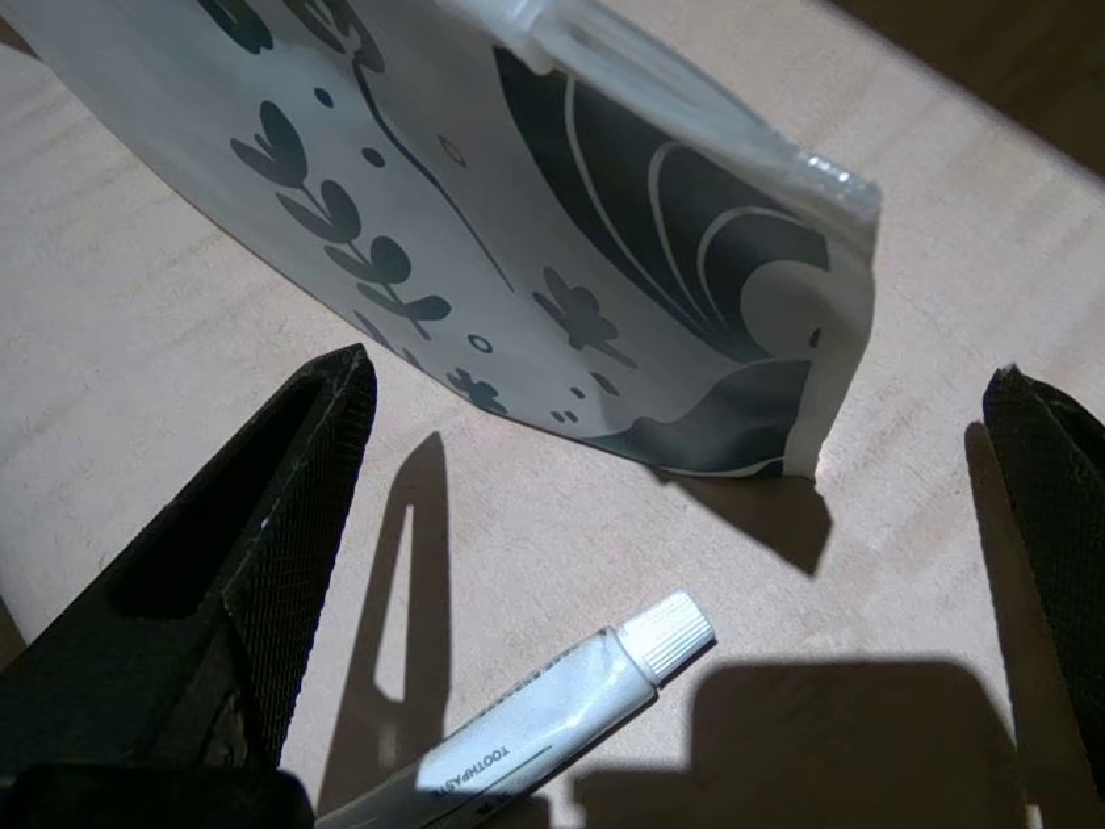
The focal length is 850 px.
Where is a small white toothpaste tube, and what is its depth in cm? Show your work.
Pixel: (544, 727)
Edge pixels: (492, 705), (545, 783)
Apparent size = √((545 − 492)² + (783 − 705)²) = 94 px
True size ≈ 1.4 cm
Distance from the camera = focal length × true size ÷ apparent size = 850 × 1.4 ÷ 94 = 12.7 cm
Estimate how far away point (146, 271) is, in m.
0.177
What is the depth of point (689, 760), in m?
0.127
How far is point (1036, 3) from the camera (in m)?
0.174
